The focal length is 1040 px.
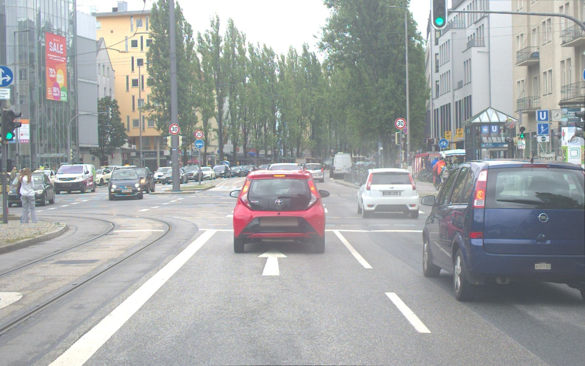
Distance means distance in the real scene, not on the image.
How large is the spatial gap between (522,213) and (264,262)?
250 inches

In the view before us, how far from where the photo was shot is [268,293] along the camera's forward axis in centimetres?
1238

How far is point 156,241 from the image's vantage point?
20.8 metres

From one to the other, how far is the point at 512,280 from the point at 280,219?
7.12 m

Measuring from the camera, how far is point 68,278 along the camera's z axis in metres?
14.2

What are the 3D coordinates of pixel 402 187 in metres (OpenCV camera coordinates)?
(3.19, 0.23, 29.69)

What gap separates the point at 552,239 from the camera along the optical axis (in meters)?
10.8

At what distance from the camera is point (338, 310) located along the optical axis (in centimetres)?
1105

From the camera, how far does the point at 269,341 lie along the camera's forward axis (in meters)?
9.05

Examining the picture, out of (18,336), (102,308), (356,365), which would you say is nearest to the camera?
(356,365)

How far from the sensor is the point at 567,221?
35.5 ft

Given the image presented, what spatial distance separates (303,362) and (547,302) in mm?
4669

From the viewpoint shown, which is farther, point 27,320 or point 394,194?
point 394,194

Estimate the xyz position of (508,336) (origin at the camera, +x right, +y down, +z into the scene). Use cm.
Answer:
(195, 140, 933)

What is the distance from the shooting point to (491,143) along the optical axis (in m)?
54.2

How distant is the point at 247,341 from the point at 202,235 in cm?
1344

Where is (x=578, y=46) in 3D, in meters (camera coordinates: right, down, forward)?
(20.47, -9.41, 74.35)

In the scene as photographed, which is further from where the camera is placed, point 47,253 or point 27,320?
point 47,253

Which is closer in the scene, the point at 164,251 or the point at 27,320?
the point at 27,320

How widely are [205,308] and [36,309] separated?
1.80 metres

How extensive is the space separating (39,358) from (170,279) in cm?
574

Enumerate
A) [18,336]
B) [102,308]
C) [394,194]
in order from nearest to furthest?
[18,336]
[102,308]
[394,194]

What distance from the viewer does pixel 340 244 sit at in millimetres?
20247
